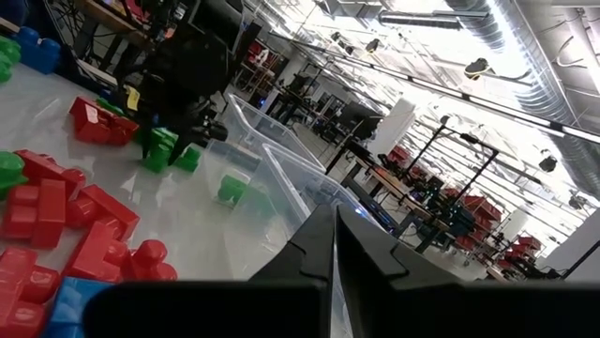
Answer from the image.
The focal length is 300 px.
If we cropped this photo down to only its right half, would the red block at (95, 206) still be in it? No.
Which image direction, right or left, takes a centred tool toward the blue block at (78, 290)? Left.
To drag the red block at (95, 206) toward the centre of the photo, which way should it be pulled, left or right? Right.
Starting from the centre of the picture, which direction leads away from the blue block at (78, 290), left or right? Right.
